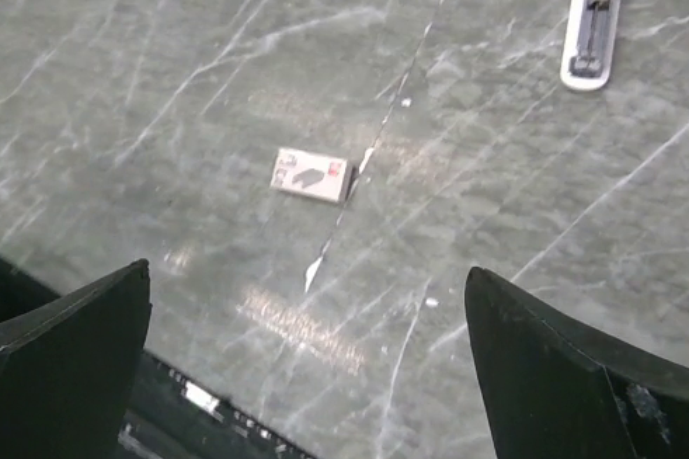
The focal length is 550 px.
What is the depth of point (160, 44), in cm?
46.4
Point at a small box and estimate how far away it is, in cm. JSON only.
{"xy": [322, 177], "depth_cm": 39.3}
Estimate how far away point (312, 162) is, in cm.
39.7
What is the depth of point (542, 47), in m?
0.38
